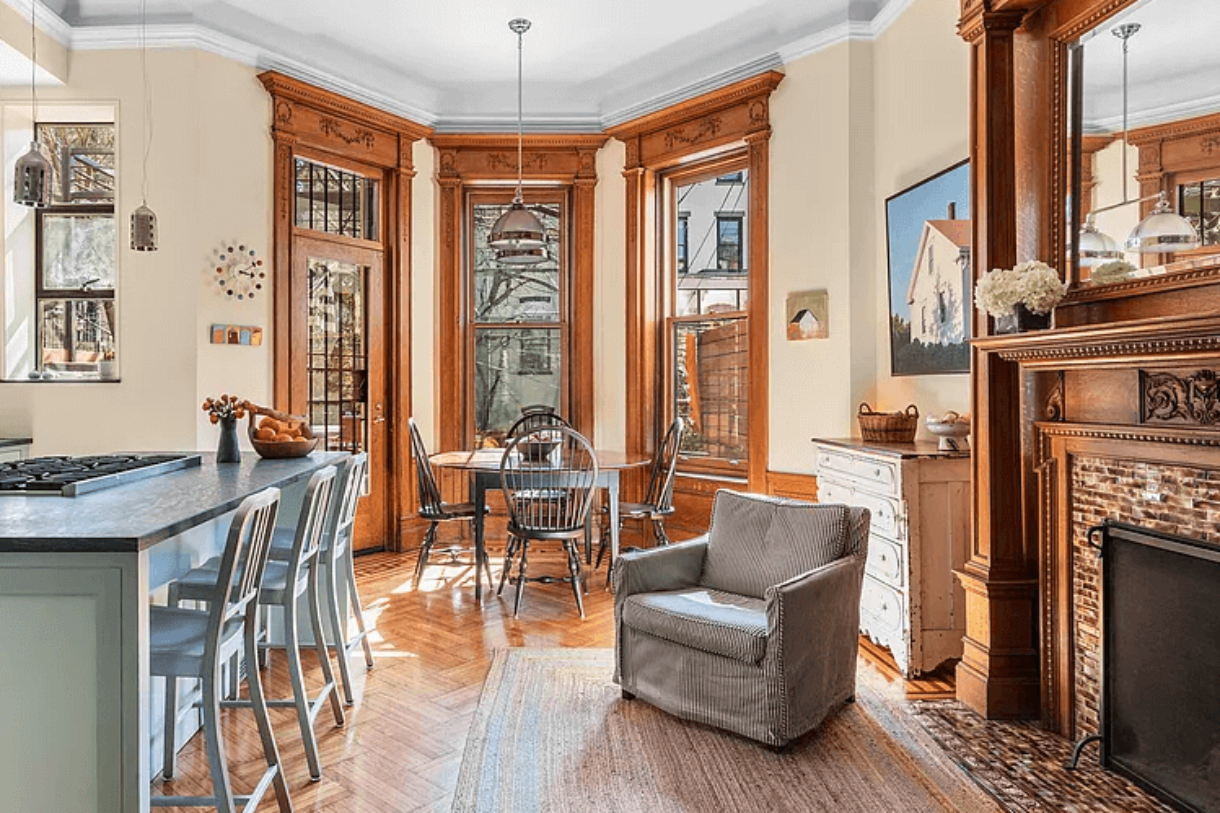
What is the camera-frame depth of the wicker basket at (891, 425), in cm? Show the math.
Edges: (857, 422), (918, 424)
Physical size across the view ≈ 28.2 cm
Apparent size = √((918 - 857)² + (424 - 422)²) = 61 px
Focal length ≈ 870 px
Distance = focal length × physical size / apparent size = 870 × 28.2 / 61 = 402.2 cm
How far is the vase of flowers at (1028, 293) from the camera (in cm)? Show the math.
Edges: (975, 307), (1057, 273)
Physical size across the view ≈ 28.5 cm
Apparent size = √((1057 - 975)² + (307 - 273)²) = 89 px
Distance = focal length × physical size / apparent size = 870 × 28.5 / 89 = 278.6 cm
